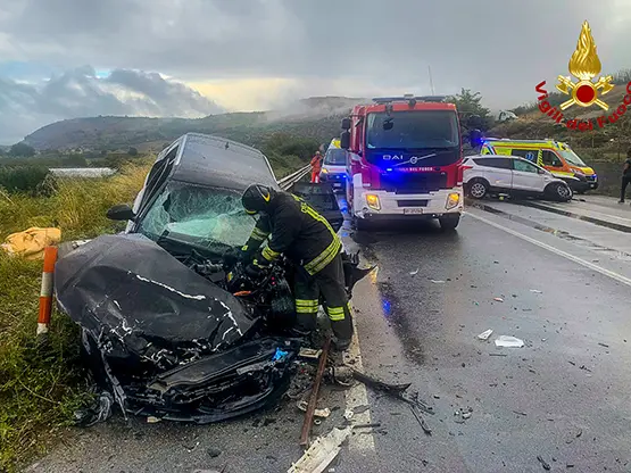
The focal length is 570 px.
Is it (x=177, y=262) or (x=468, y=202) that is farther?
(x=468, y=202)

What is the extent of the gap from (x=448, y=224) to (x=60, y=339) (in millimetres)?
8710

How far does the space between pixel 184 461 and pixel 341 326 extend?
201 centimetres

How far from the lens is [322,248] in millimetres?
4757

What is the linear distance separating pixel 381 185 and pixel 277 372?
24.1ft

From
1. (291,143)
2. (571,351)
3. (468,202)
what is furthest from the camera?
(291,143)

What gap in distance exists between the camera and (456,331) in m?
5.43

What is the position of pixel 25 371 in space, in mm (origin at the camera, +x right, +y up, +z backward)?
(-1961, -912, -3907)

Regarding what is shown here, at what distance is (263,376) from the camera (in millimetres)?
3662

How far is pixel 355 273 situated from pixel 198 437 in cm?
246

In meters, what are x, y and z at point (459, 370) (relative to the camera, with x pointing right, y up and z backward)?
(1.13, -1.05, -4.50)

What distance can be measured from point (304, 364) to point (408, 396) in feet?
2.80

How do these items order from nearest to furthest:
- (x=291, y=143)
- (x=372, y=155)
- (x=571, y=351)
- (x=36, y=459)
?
1. (x=36, y=459)
2. (x=571, y=351)
3. (x=372, y=155)
4. (x=291, y=143)

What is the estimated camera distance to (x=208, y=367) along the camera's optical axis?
3548 mm

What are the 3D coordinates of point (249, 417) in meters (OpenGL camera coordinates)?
(-0.42, -1.16, -3.68)

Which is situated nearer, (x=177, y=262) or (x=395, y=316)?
(x=177, y=262)

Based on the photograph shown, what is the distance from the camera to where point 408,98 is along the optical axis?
1136 cm

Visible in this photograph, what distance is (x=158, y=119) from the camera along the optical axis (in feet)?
254

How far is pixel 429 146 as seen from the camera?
10462mm

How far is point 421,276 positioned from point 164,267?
4.37 m

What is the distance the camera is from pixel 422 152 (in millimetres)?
10417

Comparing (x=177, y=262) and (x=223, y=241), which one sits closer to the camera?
(x=177, y=262)

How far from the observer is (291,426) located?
3.57 metres
